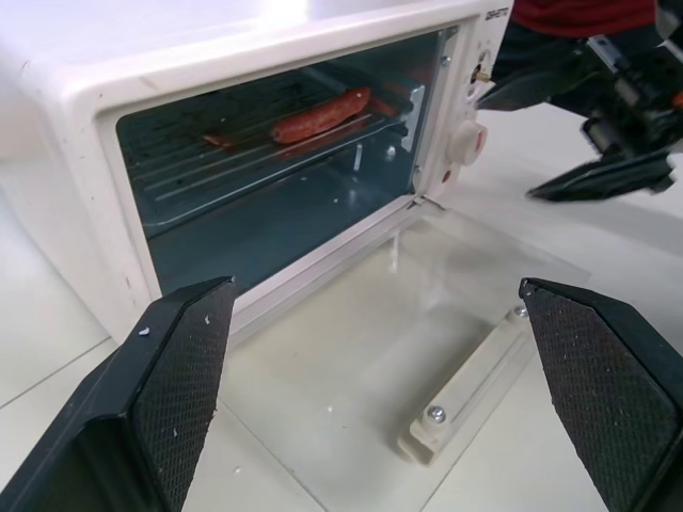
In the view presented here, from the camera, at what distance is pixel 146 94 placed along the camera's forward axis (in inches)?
5.72

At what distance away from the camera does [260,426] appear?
245 millimetres

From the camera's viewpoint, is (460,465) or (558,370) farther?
(460,465)

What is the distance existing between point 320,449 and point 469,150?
0.254 m

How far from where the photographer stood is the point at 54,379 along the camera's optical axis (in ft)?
0.839

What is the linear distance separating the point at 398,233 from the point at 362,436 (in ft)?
0.578

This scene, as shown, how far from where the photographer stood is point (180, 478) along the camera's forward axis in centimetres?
7.1

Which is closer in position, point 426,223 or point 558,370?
point 558,370

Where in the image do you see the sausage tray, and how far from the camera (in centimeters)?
[208, 164], 28.3 centimeters

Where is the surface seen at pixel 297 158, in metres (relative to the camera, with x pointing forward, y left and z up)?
(0.295, 0.031, 0.069)

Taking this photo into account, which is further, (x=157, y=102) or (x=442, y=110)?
(x=442, y=110)

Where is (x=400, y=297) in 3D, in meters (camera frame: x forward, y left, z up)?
(0.329, -0.046, -0.031)

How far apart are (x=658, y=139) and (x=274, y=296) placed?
0.249 m

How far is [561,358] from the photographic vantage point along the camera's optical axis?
87 mm

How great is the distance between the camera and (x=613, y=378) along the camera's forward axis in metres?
0.070

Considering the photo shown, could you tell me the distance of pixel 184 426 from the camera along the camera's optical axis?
0.072 metres

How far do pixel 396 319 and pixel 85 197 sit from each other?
0.218 metres

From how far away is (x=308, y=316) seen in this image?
30.6 cm
